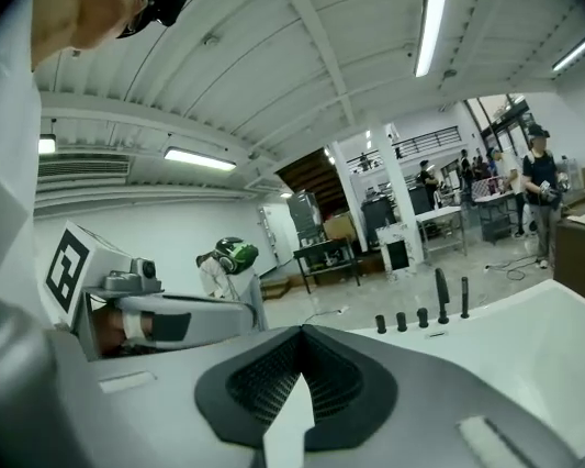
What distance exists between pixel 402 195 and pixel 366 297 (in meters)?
1.767

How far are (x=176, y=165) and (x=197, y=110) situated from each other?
1.170 meters

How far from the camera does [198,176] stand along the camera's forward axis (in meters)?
2.981

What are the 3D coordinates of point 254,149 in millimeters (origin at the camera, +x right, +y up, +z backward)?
(-669, 1447, -2693)

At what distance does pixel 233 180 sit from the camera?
12.385 feet

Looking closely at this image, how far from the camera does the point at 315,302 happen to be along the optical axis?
2520 mm

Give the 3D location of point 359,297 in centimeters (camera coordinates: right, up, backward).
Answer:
(97.3, -91.8, -219.8)

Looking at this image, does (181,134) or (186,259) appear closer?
(181,134)

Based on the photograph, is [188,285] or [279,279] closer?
[188,285]

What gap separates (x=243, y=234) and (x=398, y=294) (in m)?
3.690

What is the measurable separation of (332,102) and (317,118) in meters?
0.615

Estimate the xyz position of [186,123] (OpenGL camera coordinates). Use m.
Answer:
(-1.242, 1.287, -1.574)

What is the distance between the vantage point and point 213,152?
95.95 inches

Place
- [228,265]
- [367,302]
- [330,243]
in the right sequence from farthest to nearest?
[330,243] > [367,302] > [228,265]

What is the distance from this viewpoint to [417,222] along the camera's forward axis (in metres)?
2.379

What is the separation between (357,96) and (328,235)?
245.4 centimetres

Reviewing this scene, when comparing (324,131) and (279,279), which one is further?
(279,279)

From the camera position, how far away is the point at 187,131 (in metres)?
1.609

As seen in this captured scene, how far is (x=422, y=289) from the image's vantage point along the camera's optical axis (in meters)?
1.701

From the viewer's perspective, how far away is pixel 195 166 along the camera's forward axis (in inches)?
104.61

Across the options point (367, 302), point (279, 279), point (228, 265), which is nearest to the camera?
point (228, 265)

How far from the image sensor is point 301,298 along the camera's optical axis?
2.884m

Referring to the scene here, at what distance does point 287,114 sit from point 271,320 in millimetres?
3131
